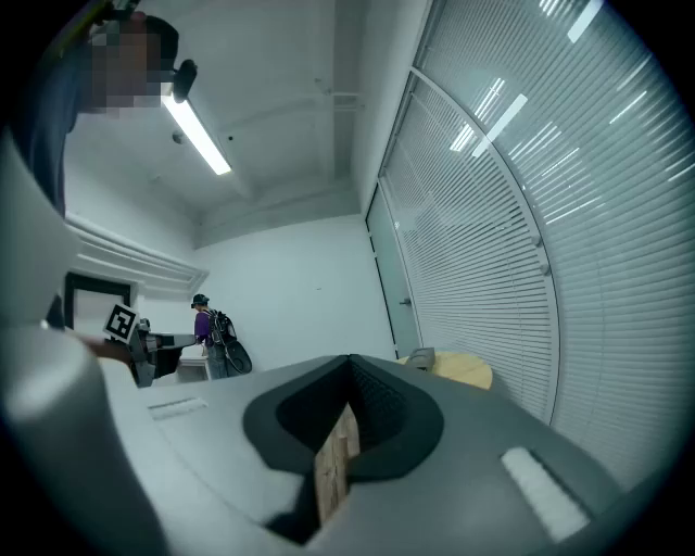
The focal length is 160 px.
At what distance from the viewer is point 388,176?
142.9 cm

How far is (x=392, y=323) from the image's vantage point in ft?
7.22

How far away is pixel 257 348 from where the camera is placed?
218.7 cm

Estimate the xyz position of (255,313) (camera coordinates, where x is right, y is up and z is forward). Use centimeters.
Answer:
(-141.7, -59.6, 228.4)

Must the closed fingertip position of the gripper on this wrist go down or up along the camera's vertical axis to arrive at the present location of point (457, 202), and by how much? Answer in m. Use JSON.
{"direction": "up", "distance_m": 0.431}

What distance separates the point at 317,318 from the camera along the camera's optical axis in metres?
2.29

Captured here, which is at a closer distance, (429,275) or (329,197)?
(429,275)

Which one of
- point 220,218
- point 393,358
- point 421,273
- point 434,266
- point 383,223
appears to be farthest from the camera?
point 220,218

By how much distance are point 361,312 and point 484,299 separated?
1768 millimetres

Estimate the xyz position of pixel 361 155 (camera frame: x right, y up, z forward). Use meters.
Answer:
(0.173, 1.616, 1.949)

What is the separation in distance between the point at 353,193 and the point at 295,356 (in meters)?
2.83

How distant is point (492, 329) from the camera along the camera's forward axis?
0.62 m

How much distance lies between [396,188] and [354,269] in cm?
133.3

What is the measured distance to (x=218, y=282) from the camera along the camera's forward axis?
2.35 m

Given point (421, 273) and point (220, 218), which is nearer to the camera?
point (421, 273)

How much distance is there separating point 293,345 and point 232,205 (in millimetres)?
2839

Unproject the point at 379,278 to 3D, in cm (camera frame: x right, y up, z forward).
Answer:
(46.0, -6.1, 239.5)

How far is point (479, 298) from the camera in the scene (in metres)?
0.70

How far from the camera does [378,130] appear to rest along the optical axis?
1.26 metres

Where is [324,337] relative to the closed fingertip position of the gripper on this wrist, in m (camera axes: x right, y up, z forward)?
(-0.339, -0.846, 2.141)

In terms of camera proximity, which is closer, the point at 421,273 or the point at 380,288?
the point at 421,273

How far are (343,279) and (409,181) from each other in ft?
5.23

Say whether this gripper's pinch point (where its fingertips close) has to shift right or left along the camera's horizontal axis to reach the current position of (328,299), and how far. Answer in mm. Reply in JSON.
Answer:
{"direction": "left", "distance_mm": 280}

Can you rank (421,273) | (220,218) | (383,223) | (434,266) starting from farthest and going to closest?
(220,218) > (383,223) > (421,273) > (434,266)

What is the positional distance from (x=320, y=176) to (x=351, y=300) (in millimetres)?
2336

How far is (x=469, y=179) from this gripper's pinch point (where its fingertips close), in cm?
92.1

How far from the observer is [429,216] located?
3.278 feet
